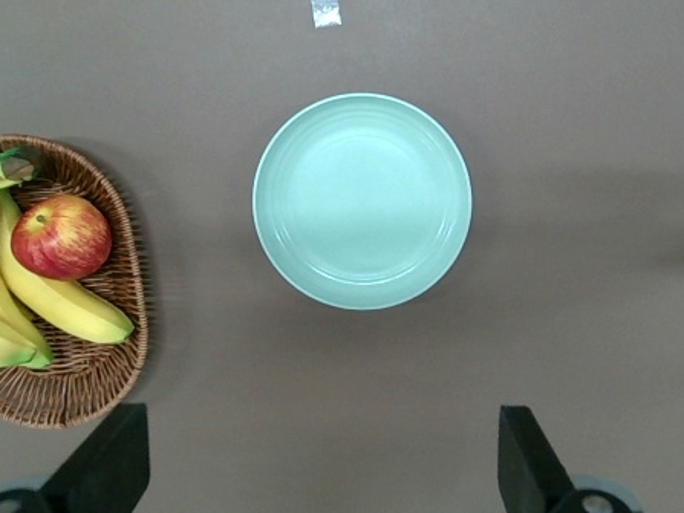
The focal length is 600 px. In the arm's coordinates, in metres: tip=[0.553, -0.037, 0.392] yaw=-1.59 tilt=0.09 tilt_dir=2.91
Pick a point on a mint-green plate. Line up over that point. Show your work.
Mint-green plate: pixel (363, 179)
Where the gripper would land: (360, 186)
Gap right in the image ≈ 0.003 m
Gap up in the image ≈ 0.006 m
Image right, in the arm's axes = (cos(yaw), sin(yaw)) = (cos(-1.59), sin(-1.59)) = (-0.019, -1.000)
Image up, in the arm's axes = (-sin(yaw), cos(yaw)) = (1.000, -0.019)
Move = gap right * image right + gap up * image up = 0.003 * (-0.019, -1.000) + 0.006 * (1.000, -0.019) = (0.006, -0.003) m
New position = tip + move = (0.553, -0.037) + (0.006, -0.003) = (0.559, -0.040) m
Distance to move = sqrt(0.006^2 + (-0.003)^2) = 0.007 m
Lined up before moving (within 0.02 m)? 0.007 < 0.02, so yes
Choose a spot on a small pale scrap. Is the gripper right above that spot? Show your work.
Small pale scrap: pixel (325, 6)
Where the gripper would land: (360, 186)
Gap right in the image ≈ -0.029 m
Gap up in the image ≈ 0.162 m
Image right, in the arm's axes = (cos(yaw), sin(yaw)) = (cos(-1.59), sin(-1.59)) = (-0.019, -1.000)
Image up, in the arm's axes = (-sin(yaw), cos(yaw)) = (1.000, -0.019)
Move = gap right * image right + gap up * image up = -0.029 * (-0.019, -1.000) + 0.162 * (1.000, -0.019) = (0.163, 0.026) m
New position = tip + move = (0.553, -0.037) + (0.163, 0.026) = (0.716, -0.011) m
Distance to move = sqrt(0.163^2 + 0.026^2) = 0.165 m
Lined up (within 0.02 m)? 0.165 >= 0.02, so no
